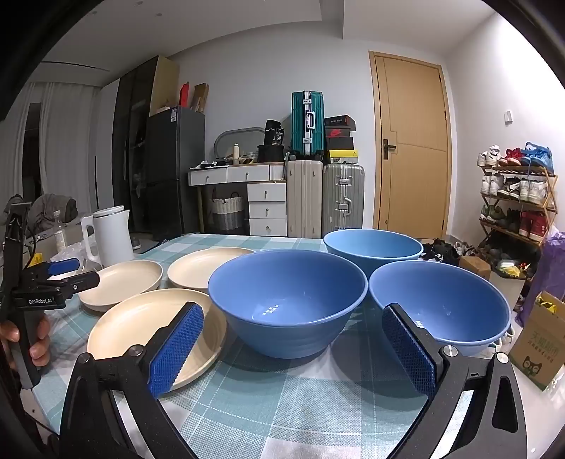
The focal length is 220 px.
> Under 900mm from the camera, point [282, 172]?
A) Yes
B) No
B)
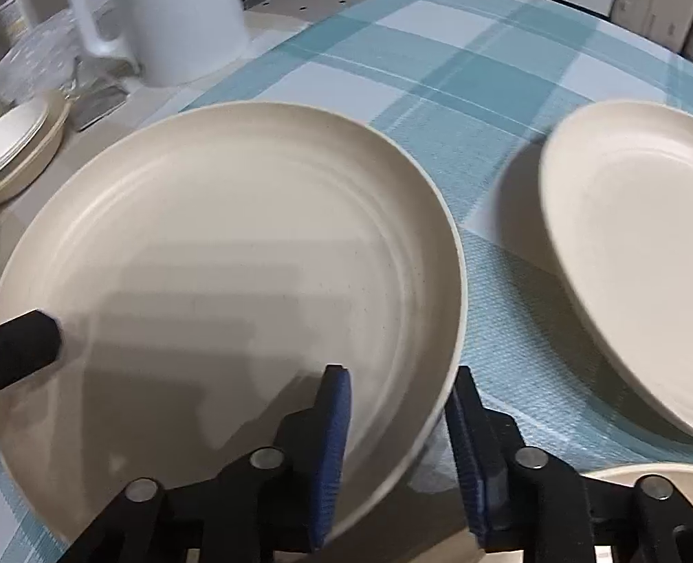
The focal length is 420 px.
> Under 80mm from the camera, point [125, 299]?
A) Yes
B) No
B)
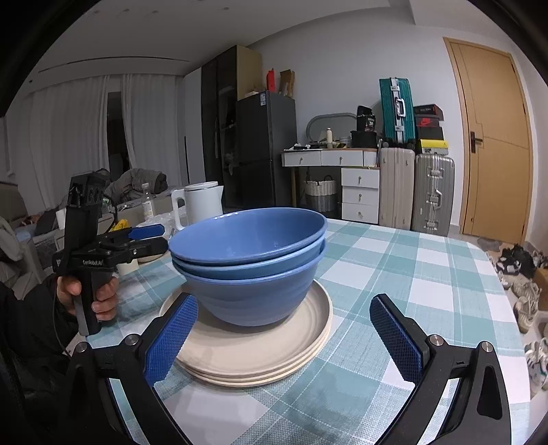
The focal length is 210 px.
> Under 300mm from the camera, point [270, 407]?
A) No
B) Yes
B)
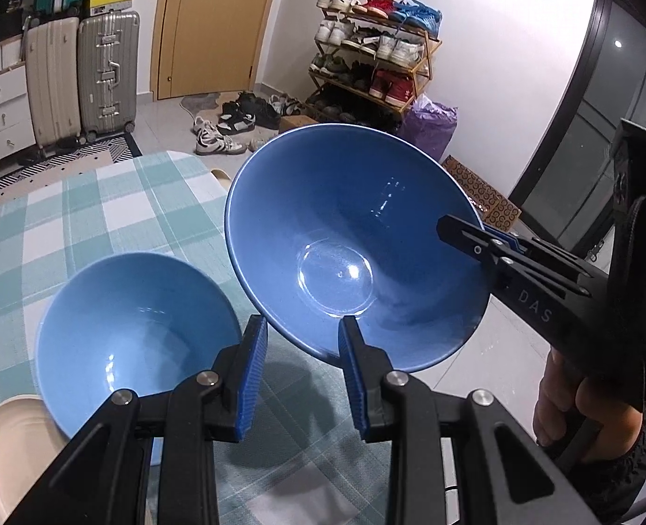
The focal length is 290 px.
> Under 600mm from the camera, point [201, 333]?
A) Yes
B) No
A)
